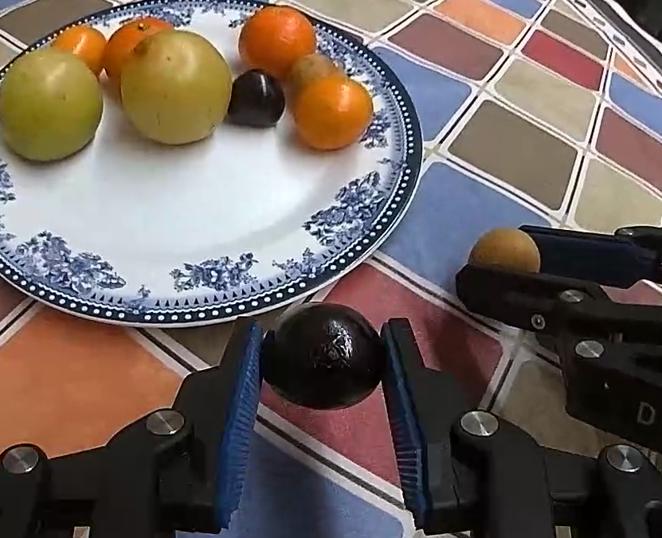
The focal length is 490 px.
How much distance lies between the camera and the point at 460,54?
0.963ft

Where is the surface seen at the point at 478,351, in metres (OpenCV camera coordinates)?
(0.054, 0.031, 0.174)

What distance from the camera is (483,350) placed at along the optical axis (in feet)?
0.574

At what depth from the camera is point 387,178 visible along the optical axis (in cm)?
19.8

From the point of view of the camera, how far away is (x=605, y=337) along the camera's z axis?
11.3cm

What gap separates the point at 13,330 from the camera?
14.6 centimetres

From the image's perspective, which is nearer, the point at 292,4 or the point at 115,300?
the point at 115,300

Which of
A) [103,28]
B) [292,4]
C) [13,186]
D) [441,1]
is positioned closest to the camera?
[13,186]

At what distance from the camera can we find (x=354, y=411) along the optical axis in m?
0.155

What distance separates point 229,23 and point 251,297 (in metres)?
0.184

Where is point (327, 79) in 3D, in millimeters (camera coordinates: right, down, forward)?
(-1, -82, 202)

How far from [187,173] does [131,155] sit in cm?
2.8

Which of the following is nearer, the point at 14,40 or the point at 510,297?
the point at 510,297

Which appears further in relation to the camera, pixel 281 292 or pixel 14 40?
pixel 14 40

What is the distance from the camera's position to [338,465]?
0.473 ft

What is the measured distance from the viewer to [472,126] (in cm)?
25.0

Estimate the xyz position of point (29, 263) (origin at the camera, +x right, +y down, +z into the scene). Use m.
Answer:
(-0.105, 0.001, 0.148)

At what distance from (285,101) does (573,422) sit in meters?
0.193

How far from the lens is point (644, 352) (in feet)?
0.319

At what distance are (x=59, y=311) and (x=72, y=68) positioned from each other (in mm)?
99

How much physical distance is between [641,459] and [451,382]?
0.134 ft

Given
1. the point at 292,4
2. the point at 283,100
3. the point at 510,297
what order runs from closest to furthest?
the point at 510,297 → the point at 283,100 → the point at 292,4

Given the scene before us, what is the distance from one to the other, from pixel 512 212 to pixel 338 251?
0.095 m
